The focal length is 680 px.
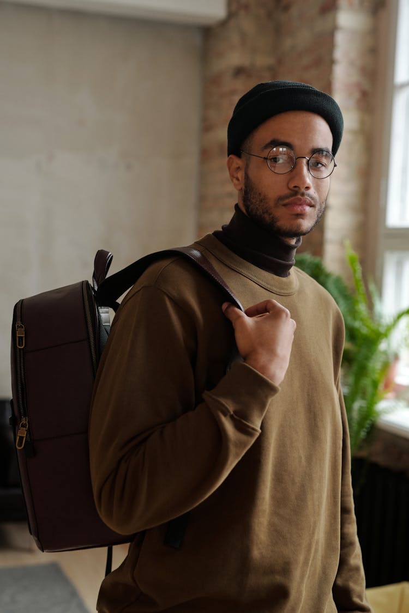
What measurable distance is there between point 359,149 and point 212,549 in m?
3.09

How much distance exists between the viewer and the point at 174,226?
5.10m

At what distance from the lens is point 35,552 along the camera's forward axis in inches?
168

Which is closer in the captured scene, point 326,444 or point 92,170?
point 326,444

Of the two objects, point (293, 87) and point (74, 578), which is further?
point (74, 578)

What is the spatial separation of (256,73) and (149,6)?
828mm

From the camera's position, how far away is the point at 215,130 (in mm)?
4898

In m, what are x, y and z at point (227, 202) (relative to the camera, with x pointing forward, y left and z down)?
(4.76, -0.16, -0.73)

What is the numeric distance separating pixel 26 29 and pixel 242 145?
387 cm

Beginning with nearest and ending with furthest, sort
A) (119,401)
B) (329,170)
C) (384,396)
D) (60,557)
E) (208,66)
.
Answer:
(119,401) < (329,170) < (384,396) < (60,557) < (208,66)

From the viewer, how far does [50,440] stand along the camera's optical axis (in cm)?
118

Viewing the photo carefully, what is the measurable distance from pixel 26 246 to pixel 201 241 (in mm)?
3613

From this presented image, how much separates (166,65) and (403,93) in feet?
6.53

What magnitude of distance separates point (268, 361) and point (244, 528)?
11.9 inches

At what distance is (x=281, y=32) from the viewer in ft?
15.0

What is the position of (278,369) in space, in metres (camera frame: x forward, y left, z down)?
(1.13, -0.12, 0.11)

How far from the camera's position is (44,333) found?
3.99 ft

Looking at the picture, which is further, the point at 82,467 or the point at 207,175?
the point at 207,175

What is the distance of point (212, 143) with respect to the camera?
16.3 ft

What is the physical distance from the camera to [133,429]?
3.58ft

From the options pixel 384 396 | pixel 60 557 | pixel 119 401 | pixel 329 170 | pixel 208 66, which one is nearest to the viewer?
pixel 119 401

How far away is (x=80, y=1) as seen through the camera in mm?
4344

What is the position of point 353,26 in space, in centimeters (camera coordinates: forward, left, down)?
(378, -83, -157)
